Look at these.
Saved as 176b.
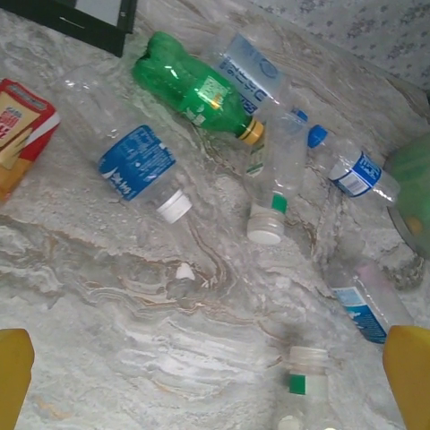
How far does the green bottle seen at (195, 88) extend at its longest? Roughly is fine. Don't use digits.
Fourteen centimetres

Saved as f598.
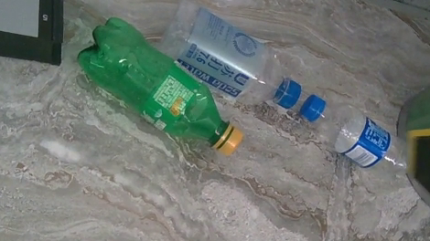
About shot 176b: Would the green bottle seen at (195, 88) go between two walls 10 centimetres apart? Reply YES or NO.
YES

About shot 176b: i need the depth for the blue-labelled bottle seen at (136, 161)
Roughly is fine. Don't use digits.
Thirty-one centimetres

